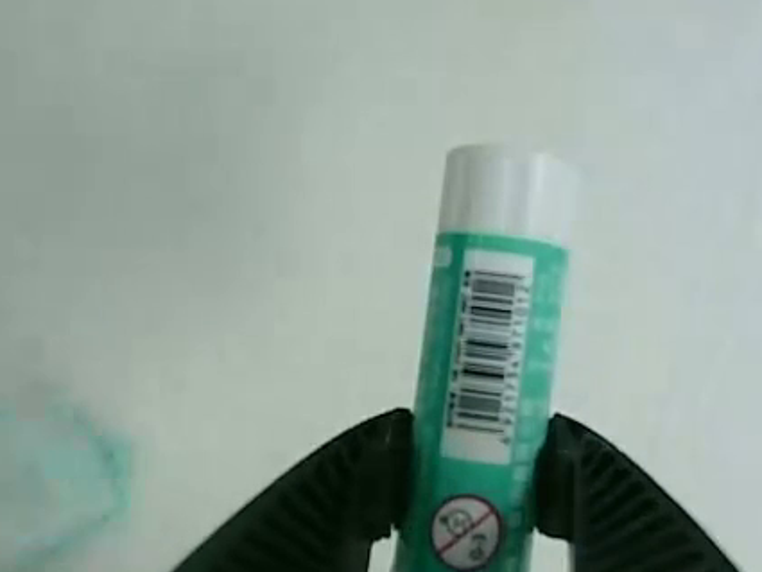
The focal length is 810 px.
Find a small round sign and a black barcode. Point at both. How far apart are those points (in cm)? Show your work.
Small round sign: at (465, 522), depth ≈ 12.2 cm
Black barcode: at (497, 296), depth ≈ 12.4 cm
Gap in the image plane ≈ 3.4 cm
Depth gap = 12.4 - 12.2 = 0.2 cm
Straight-line distance = √(gap in the image plane² + depth gap²) = √(3.4² + 0.2²) = 3.4 cm
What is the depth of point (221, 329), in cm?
25.8
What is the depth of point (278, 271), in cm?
26.3
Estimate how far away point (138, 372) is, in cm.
25.2
